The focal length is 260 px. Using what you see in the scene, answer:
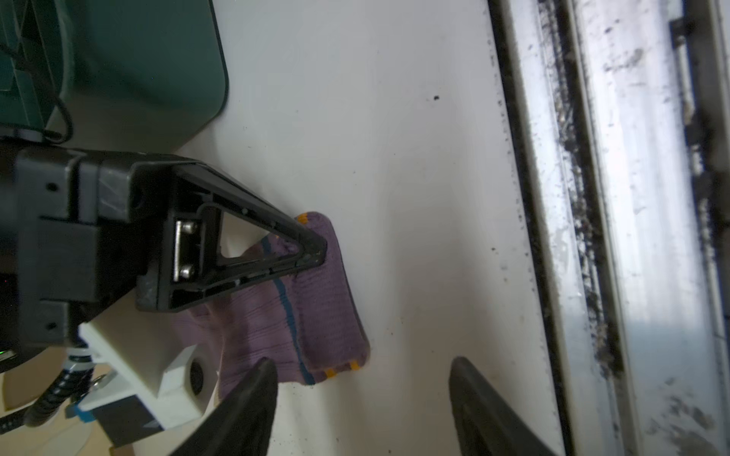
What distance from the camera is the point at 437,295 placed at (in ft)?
0.426

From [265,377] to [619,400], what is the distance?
13.1 cm

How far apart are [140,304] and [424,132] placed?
0.490 feet

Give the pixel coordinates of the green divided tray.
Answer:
(158,59)

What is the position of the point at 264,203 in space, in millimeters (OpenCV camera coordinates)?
(-53, -12, 133)

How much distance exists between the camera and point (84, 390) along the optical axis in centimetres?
13.3

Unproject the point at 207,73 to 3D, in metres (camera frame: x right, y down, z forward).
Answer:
(-0.109, -0.100, 0.176)

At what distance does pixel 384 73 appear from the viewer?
0.128m

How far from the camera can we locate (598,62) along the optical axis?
0.086 meters

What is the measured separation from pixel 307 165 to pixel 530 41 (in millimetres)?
123

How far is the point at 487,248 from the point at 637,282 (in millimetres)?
49

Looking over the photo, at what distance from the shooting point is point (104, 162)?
0.083m

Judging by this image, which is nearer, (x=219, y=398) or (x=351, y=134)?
(x=351, y=134)

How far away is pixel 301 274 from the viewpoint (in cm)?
16.5

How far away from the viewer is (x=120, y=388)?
0.127m

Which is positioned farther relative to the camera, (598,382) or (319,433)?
(319,433)

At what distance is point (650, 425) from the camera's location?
9.2 centimetres
